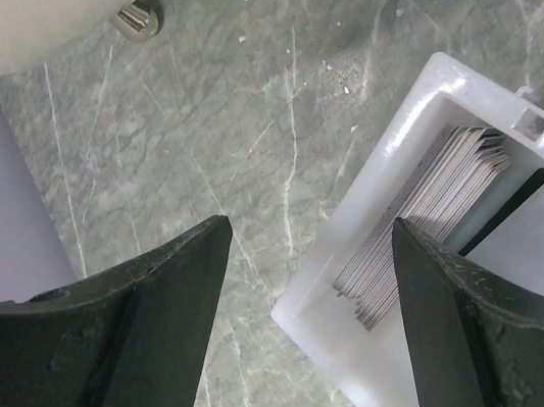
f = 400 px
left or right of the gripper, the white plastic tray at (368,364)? right
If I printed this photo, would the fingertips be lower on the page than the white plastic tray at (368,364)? no
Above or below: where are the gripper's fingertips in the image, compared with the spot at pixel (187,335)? above
